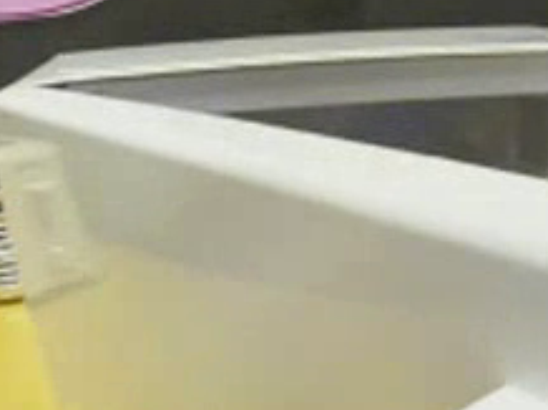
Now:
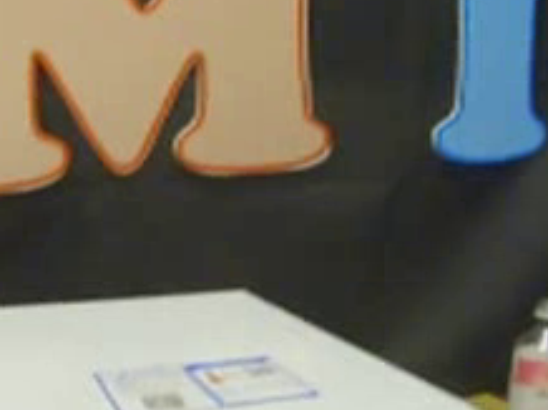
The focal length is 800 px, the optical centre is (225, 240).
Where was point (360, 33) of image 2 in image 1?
out of view
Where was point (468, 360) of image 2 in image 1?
out of view
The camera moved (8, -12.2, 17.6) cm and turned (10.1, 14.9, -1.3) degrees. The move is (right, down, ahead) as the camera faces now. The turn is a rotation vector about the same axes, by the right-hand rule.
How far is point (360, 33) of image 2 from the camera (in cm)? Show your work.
Same point in image 1: out of view, so can't triangulate
Estimated depth ≈ 72.6 cm
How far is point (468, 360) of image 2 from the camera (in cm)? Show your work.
Same point in image 1: out of view, so can't triangulate
Estimated depth ≈ 75.5 cm
